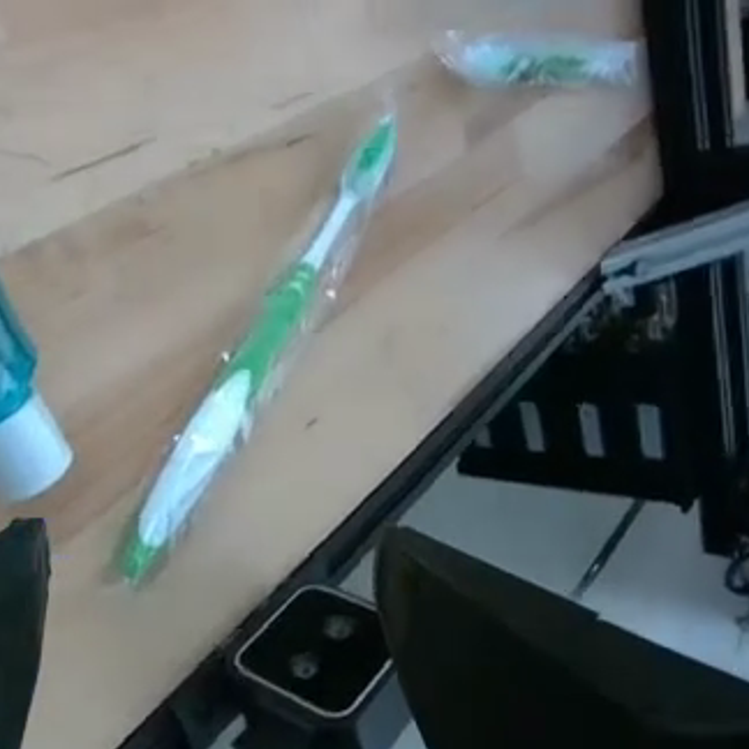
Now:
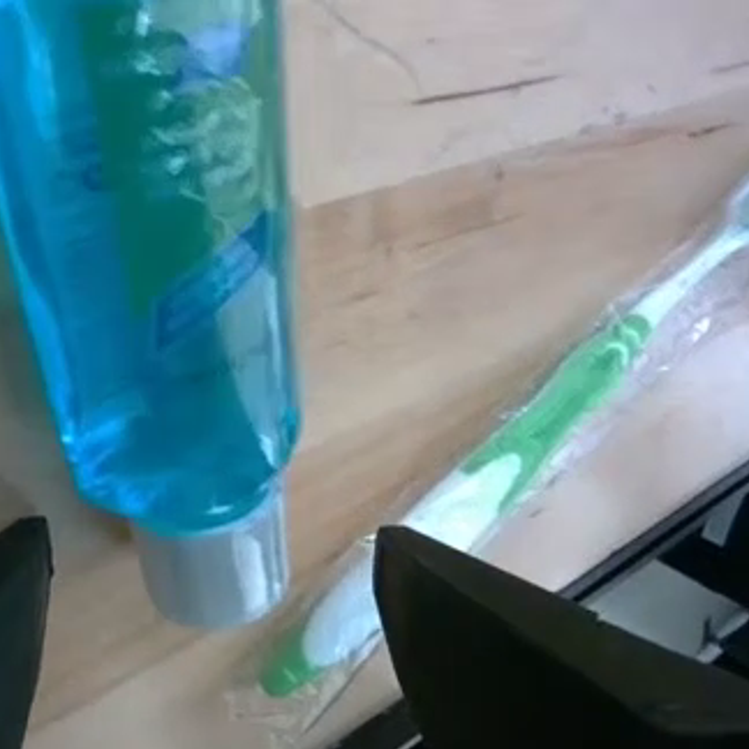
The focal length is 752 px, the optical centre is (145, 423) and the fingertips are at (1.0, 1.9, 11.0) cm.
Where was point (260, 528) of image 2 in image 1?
[33, 418]
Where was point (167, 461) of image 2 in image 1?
out of view
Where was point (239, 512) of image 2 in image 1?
[10, 409]
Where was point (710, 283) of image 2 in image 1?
[346, 229]
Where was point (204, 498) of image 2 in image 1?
out of view
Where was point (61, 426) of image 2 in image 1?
out of view
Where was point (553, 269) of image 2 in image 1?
[219, 248]
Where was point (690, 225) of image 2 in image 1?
[313, 198]
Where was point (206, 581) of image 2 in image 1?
[11, 461]
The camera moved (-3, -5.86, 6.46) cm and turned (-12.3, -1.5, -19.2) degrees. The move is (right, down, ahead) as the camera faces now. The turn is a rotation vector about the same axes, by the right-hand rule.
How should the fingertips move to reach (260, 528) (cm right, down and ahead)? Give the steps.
Match in image 1: (33, 418)
Lens distortion: small
With the camera's turn undone = (33, 418) rotated by (12.3, 1.5, 19.2) degrees = (85, 222)
Parallax in y = 222 - 528 = -306 px
Pixels from centre = 222 - 423 = -201 px
Depth = (focal length · move down - pixels from centre · move ahead) / parallax = (752 · (-5.86) - (-201) · 6.46) / (-306) = (-4406.72 - (-1298.46)) / (-306) = -3108.26 / (-306) = 10.2 cm
Right of the camera = (x - centre x) · depth / focal length = (260 - 145) · 10.2 / 752 = 1.6 cm
Down from the camera = (y - centre y) · depth / focal length = (528 - 423) · 10.2 / 752 = 1.4 cm
From the fingertips = (right, down, depth) - fingertips = (1.6, 1.4, 10.2) - (1.0, 1.9, 11.0) = (0.6, -0.5, -0.8) cm
If I closed now, would that point be between the fingertips? yes
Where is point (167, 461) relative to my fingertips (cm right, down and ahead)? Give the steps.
Match in image 1: out of view, so can't triangulate
Depth by eye ≈ 9.2 cm
Right of the camera = (x - centre x) · depth / focal length = (167 - 145) · 9.2 / 752 = 0.3 cm
Down from the camera = (y - centre y) · depth / focal length = (461 - 423) · 9.2 / 752 = 0.5 cm
From the fingertips = (right, down, depth) - fingertips = (0.3, 0.5, 9.2) - (1.0, 1.9, 11.0) = (-0.7, -1.4, -1.8) cm
If I closed now, would that point be between the fingertips? no
